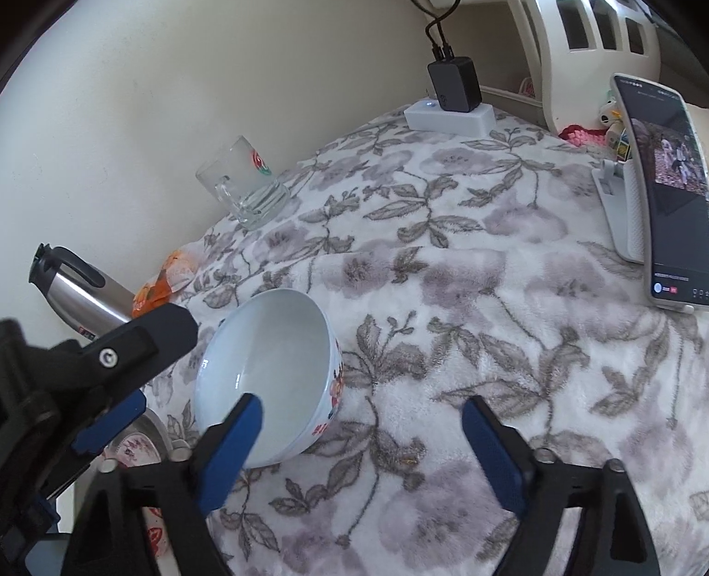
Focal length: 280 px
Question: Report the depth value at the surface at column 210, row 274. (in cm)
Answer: In this image, the depth of the surface at column 210, row 274 is roughly 34.4 cm.

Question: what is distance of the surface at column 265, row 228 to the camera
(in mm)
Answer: The distance from the camera to the surface at column 265, row 228 is 353 mm.

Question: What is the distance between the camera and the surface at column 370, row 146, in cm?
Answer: The camera sees the surface at column 370, row 146 at a depth of 35.8 cm.

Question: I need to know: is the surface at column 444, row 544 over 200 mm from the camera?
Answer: no

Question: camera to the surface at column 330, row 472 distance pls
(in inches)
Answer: Along the camera's viewing axis, the surface at column 330, row 472 is 5.8 in out.

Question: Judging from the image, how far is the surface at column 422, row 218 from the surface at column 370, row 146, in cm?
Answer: Measured in 3D, the distance from the surface at column 422, row 218 to the surface at column 370, row 146 is 18.8 cm.

